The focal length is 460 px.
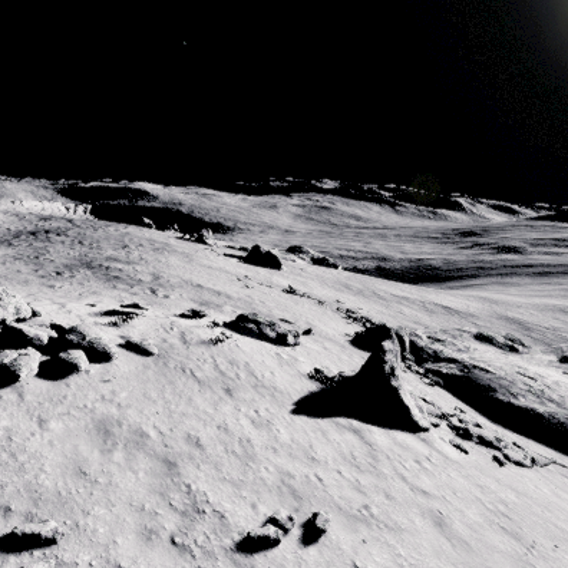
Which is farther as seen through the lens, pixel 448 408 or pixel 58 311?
pixel 448 408

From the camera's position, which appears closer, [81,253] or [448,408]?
[448,408]

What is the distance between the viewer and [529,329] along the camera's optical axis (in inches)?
2188

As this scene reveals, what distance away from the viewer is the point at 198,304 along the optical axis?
29535 mm

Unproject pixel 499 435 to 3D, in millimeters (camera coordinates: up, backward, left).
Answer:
(-6763, -19617, -9651)

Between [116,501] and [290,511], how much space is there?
3.54 m

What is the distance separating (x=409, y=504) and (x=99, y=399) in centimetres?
832

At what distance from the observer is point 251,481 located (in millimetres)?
11058

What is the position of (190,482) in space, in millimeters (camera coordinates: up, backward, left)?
(-4229, -10434, 1905)

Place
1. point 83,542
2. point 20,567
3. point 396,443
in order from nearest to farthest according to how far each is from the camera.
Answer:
point 20,567
point 83,542
point 396,443

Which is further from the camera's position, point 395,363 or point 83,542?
point 395,363

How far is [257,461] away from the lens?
1187cm

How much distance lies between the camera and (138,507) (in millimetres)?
9394

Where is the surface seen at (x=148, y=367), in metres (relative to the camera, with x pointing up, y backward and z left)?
(-2.54, -14.91, 3.99)

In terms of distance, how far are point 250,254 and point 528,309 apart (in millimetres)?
45299

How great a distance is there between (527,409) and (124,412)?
2158 cm

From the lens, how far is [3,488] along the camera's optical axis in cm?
897

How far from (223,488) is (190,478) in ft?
2.43

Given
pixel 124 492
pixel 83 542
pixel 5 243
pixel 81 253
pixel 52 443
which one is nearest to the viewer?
pixel 83 542

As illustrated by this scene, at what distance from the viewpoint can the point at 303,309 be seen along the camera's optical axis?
3876 cm

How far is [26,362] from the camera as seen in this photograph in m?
12.4

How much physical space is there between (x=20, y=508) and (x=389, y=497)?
26.2ft

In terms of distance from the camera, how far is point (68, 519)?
28.7ft
